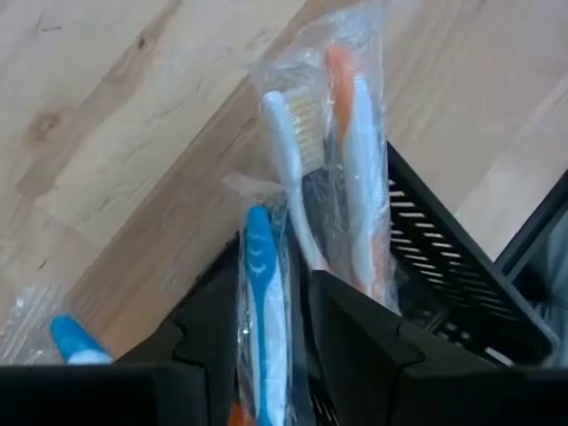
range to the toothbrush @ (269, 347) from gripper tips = 0.9 inches
